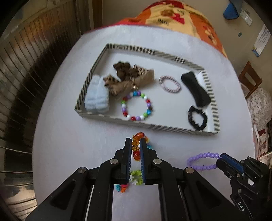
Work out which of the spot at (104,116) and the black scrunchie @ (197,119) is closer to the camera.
spot at (104,116)
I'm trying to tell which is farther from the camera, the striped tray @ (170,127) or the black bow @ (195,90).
black bow
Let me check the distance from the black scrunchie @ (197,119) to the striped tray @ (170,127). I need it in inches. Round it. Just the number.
4
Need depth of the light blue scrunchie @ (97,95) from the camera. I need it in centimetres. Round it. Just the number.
19
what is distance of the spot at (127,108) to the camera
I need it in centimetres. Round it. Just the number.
22
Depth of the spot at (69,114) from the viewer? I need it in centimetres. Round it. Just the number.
20
